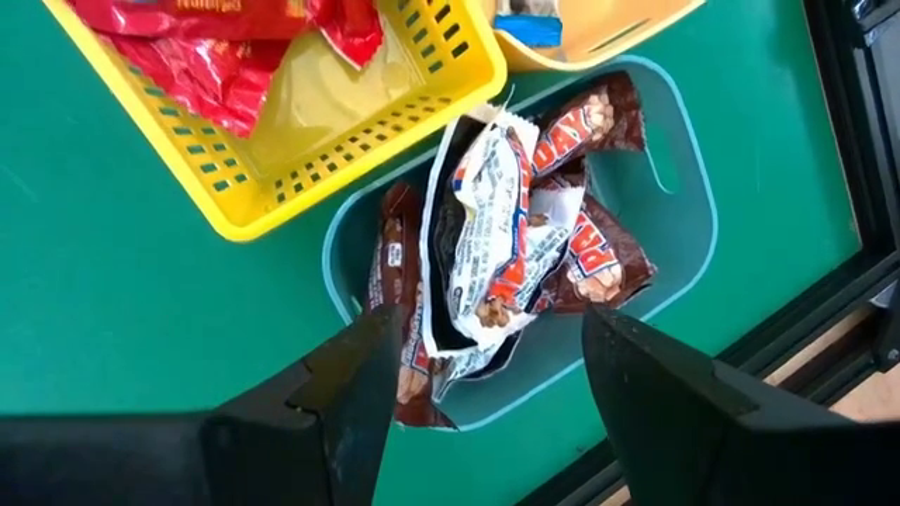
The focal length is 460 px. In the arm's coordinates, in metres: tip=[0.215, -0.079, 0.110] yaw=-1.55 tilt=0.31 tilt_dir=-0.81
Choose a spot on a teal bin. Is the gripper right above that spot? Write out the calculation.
Teal bin: at (651, 184)
Where the gripper would land: (459, 298)
Gap right in the picture ≈ 0.107 m
Gap up in the picture ≈ 0.035 m
Picture right, in the arm's axes = (cos(yaw), sin(yaw)) = (cos(-1.55), sin(-1.55)) = (0.021, -1.000)
Picture up, in the arm's axes = (-sin(yaw), cos(yaw)) = (1.000, 0.021)
Move = gap right × picture right + gap up × picture up = 0.107 × (0.021, -1.000) + 0.035 × (1.000, 0.021) = (0.037, -0.106) m
Target = tip + move = (0.215, -0.079) + (0.037, -0.106) = (0.252, -0.185) m
Length of the move = √(0.037² + (-0.106)²) = 0.112 m
Lined up (within 0.02 m)? 0.112 ≥ 0.02, so no
